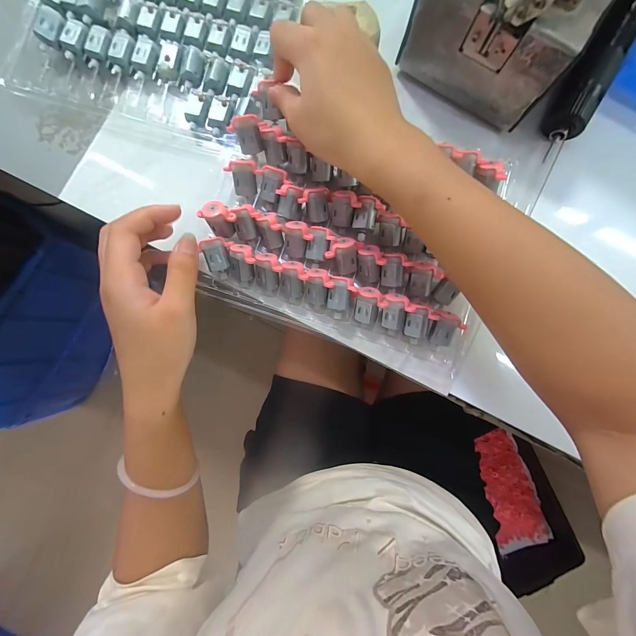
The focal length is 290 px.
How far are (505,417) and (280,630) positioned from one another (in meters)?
0.23

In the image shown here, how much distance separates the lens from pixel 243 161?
9.31 inches

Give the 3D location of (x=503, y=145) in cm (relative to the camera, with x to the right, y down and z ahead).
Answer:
(17.9, -16.6, 27.5)

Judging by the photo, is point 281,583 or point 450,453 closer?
point 281,583

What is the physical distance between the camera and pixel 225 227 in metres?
0.24

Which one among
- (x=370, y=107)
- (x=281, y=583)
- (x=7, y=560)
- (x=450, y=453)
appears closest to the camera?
(x=370, y=107)

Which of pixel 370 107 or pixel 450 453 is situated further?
pixel 450 453

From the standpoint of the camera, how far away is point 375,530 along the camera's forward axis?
0.29 metres

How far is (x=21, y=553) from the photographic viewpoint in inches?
42.59

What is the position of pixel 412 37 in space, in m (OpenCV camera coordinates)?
(0.080, -0.239, 0.244)

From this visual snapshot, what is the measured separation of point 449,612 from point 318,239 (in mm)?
284

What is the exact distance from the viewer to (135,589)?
23.2 cm

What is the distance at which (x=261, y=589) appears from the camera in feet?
0.76

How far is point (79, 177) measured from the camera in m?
0.27

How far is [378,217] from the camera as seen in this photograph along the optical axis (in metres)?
0.25

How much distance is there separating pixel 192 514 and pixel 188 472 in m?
0.04

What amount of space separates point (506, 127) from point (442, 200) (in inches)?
7.31

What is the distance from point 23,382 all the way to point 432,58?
3.427ft

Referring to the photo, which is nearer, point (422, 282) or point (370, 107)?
point (370, 107)

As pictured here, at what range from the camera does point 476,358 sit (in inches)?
10.03

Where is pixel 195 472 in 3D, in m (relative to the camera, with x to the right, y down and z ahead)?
(-0.110, 0.138, 0.256)

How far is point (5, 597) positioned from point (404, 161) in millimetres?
1772

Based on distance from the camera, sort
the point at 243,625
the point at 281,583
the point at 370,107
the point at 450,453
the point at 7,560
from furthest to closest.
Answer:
the point at 7,560 > the point at 450,453 > the point at 281,583 > the point at 243,625 > the point at 370,107
